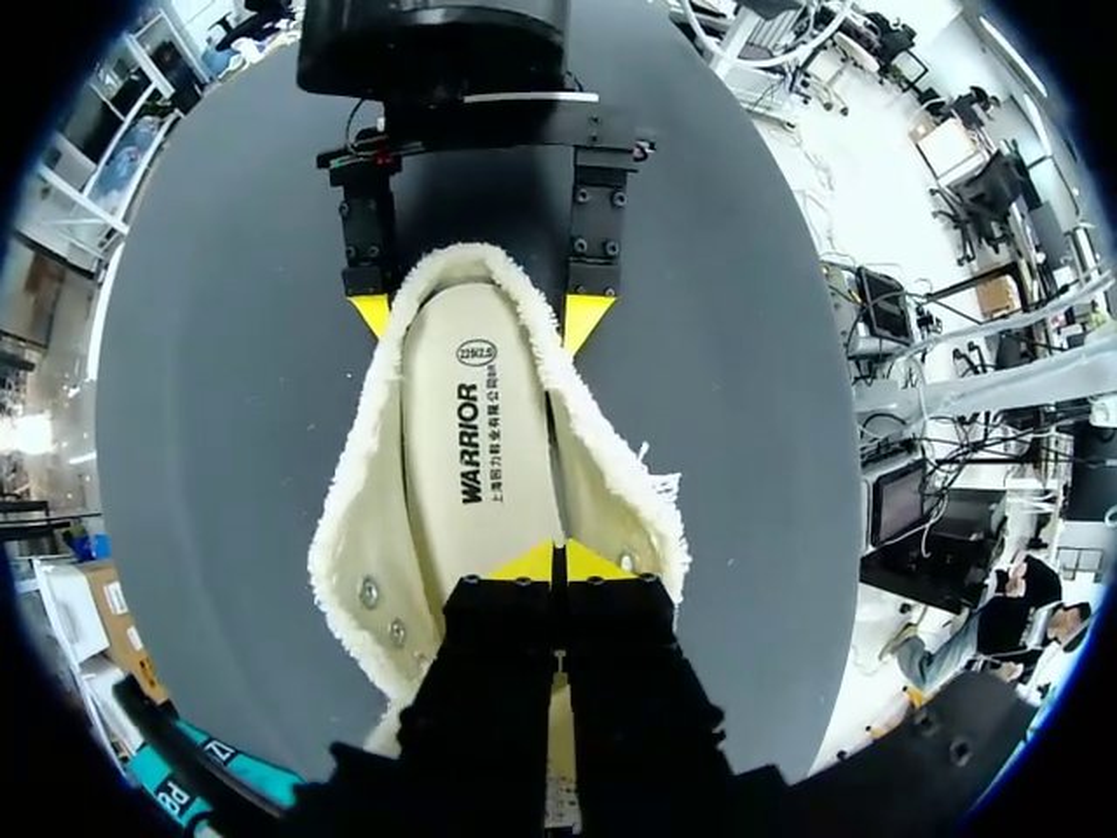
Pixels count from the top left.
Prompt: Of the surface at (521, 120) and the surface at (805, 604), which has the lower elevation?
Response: It's the surface at (805, 604).

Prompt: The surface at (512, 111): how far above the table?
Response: It's 0.087m up.

